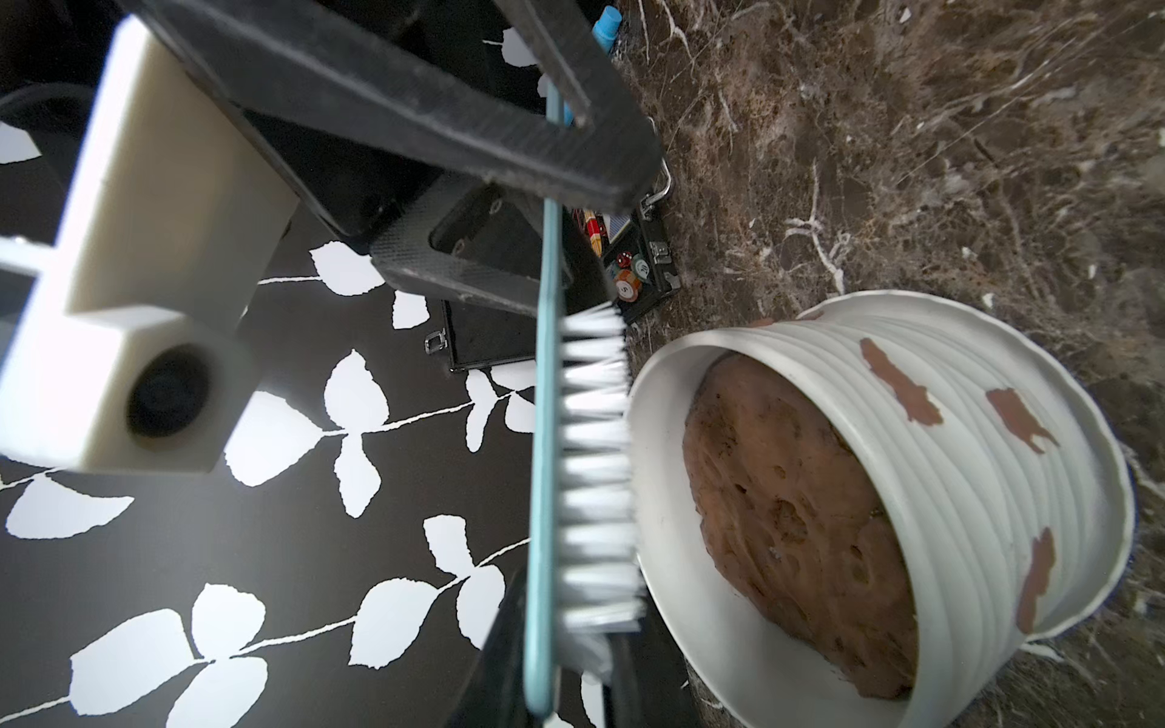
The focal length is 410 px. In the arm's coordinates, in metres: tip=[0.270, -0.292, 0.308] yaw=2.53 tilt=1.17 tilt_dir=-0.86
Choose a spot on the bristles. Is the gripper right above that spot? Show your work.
Bristles: at (596, 466)
Where the gripper would land: (908, 464)
Gap right in the image ≈ 0.011 m, after correcting for the viewing angle (in raw pixels, the point is left of the landing spot)
Gap up in the image ≈ 0.035 m
Image right, in the arm's axes = (cos(yaw), sin(yaw)) = (cos(2.53), sin(2.53)) = (-0.819, 0.574)
Image up, in the arm's axes = (-sin(yaw), cos(yaw)) = (-0.574, -0.819)
Move = gap right × image right + gap up × image up = 0.011 × (-0.819, 0.574) + 0.035 × (-0.574, -0.819) = (-0.029, -0.022) m
Goal = tip + move = (0.270, -0.292) + (-0.029, -0.022) = (0.241, -0.314) m
Distance to move = √((-0.029)² + (-0.022)²) = 0.036 m
Lined up (within 0.02 m)? 0.036 ≥ 0.02, so no
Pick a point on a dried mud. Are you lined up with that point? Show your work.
Dried mud: at (898, 384)
Where the gripper would land: (908, 464)
Gap right in the image ≈ -0.023 m
Gap up in the image ≈ 0.018 m
Image right, in the arm's axes = (cos(yaw), sin(yaw)) = (cos(2.53), sin(2.53)) = (-0.819, 0.574)
Image up, in the arm's axes = (-sin(yaw), cos(yaw)) = (-0.574, -0.819)
Move = gap right × image right + gap up × image up = -0.023 × (-0.819, 0.574) + 0.018 × (-0.574, -0.819) = (0.009, -0.028) m
Goal = tip + move = (0.270, -0.292) + (0.009, -0.028) = (0.279, -0.320) m
Distance to move = √(0.009² + (-0.028)²) = 0.029 m
Lined up (within 0.02 m)? 0.029 ≥ 0.02, so no
